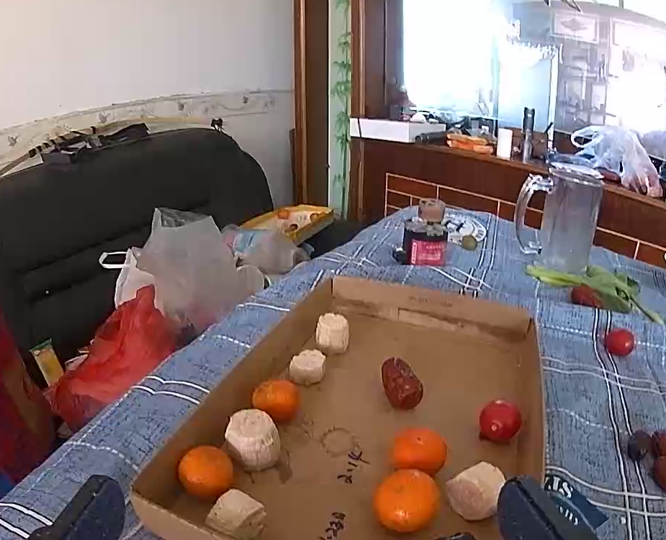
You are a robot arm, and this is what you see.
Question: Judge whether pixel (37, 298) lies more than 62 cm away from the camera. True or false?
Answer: True

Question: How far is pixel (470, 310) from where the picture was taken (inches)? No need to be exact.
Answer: 16 in

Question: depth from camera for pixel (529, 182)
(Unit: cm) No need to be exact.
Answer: 53 cm

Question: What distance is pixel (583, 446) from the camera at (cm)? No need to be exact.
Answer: 27 cm

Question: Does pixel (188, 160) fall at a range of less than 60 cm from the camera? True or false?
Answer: False

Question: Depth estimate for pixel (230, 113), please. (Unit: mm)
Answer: 1536 mm

